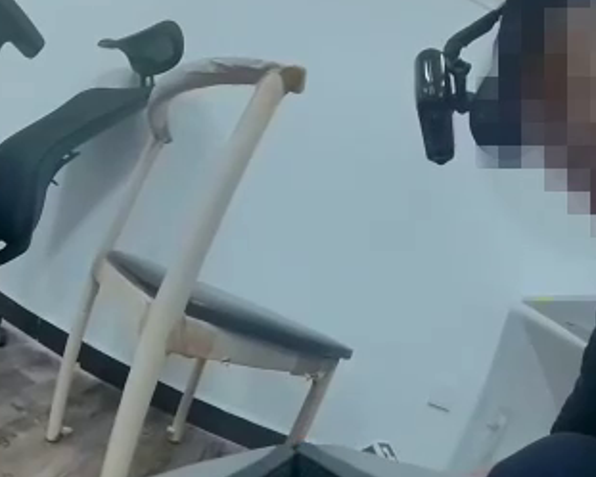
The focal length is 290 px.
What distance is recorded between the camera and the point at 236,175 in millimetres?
276

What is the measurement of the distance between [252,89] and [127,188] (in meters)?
0.690

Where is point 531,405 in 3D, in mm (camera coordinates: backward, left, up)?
(-815, -914, -583)

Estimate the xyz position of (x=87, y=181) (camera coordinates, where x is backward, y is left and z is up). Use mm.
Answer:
(-915, 739, 237)

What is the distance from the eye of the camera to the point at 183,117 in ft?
3.243

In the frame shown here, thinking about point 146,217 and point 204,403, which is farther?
point 146,217

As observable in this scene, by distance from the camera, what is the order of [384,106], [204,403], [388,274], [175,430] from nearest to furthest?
[175,430]
[204,403]
[388,274]
[384,106]

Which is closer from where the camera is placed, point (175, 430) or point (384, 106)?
point (175, 430)

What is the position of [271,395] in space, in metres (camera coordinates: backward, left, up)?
(-0.766, 0.079, -0.460)

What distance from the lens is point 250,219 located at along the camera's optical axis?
2.956 feet

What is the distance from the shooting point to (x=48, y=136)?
0.637 meters

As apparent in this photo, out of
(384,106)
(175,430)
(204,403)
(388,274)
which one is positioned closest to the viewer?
(175,430)

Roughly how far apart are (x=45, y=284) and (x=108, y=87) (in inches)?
31.32

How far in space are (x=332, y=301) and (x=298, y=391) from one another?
29.3cm

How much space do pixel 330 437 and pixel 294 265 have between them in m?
0.552

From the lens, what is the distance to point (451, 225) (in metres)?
0.946

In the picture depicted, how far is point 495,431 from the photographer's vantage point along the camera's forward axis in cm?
78.0

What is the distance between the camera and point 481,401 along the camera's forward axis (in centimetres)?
80.6

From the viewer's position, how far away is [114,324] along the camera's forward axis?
2.616ft

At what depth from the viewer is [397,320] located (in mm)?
853

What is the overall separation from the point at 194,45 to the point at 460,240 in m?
1.246

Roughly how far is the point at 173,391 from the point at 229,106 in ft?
3.178
